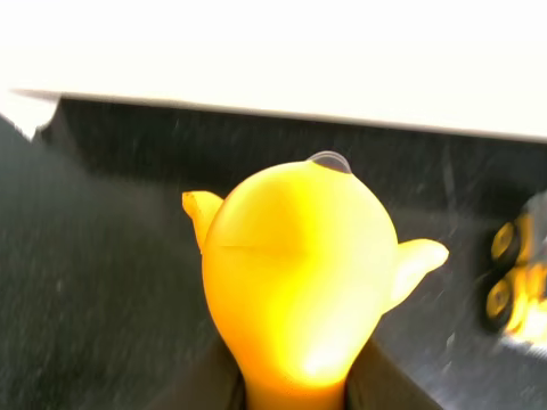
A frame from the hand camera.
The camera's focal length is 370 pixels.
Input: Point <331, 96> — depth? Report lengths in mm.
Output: Roughly 244 millimetres.
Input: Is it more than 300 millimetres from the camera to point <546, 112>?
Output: Nope
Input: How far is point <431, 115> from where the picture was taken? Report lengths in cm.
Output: Somewhere near 23.2 centimetres.
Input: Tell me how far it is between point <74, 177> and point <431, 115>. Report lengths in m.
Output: My estimate is 0.312 metres.
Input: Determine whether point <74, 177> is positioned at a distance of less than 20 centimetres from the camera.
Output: Nope
